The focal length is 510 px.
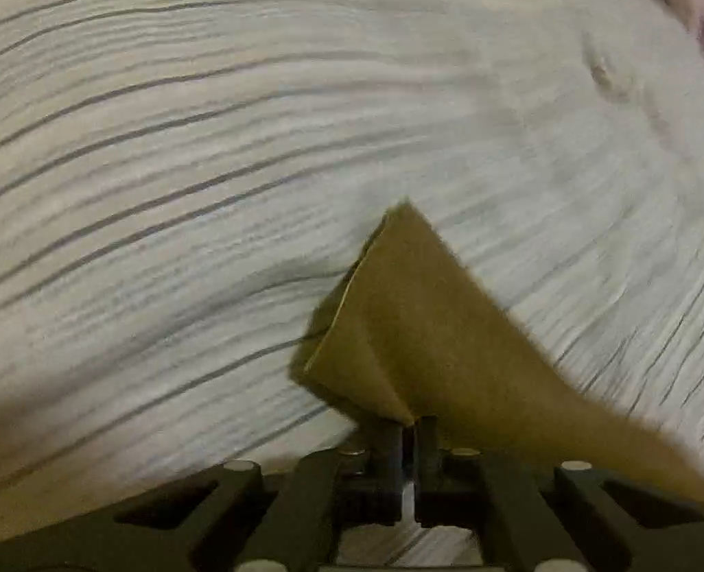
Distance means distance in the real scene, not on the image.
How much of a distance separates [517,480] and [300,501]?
39 millimetres

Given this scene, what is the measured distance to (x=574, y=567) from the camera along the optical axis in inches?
2.22

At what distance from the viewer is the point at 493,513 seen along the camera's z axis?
78 mm

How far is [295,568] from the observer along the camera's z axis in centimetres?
6.2

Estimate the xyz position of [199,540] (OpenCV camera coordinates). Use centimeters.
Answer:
(-2.4, 3.7, 6.8)

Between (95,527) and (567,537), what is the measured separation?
0.073 metres

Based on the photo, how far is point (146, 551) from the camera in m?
0.064

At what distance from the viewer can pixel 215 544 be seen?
7.2 cm

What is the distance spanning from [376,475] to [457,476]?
0.017m

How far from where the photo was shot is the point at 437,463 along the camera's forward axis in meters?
0.106

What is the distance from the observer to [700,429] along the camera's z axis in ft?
0.642

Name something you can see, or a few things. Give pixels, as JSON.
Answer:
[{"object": "garment", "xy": [414, 317]}]

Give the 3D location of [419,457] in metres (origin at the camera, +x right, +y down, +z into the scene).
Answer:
(0.015, 0.038, 0.110)

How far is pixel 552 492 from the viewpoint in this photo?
0.275 ft
